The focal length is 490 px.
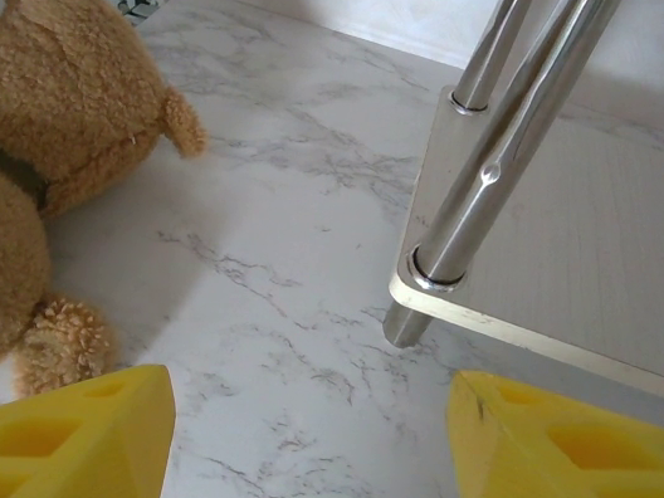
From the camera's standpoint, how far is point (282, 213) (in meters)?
0.344

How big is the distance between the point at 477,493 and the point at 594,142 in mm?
338

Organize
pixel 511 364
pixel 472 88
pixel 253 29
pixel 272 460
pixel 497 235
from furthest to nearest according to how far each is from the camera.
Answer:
1. pixel 253 29
2. pixel 472 88
3. pixel 511 364
4. pixel 497 235
5. pixel 272 460

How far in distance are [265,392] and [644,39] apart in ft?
1.508

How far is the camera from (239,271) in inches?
12.10

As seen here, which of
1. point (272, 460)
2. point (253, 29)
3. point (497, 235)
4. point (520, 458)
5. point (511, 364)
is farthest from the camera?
point (253, 29)

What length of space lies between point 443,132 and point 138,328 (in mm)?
226

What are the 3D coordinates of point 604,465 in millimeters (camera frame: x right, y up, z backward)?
(39, -31, -73)

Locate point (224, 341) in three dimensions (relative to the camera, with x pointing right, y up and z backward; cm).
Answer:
(-6.1, -5.2, -27.5)

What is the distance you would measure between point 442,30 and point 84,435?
517mm

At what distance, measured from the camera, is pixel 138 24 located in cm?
48.8

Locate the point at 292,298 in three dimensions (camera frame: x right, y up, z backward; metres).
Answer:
(-0.024, -0.030, -0.302)

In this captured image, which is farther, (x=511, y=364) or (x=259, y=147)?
(x=259, y=147)

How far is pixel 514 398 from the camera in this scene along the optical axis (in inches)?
3.21

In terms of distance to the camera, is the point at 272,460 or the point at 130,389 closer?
the point at 130,389

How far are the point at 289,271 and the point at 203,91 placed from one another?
0.199 meters

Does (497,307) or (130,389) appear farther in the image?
(497,307)

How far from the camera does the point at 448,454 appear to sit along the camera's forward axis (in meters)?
0.261

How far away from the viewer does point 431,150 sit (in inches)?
12.34

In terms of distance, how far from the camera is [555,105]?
0.173m

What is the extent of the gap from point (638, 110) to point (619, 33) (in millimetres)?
86

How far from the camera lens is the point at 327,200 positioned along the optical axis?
0.361m

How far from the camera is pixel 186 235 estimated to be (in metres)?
0.316
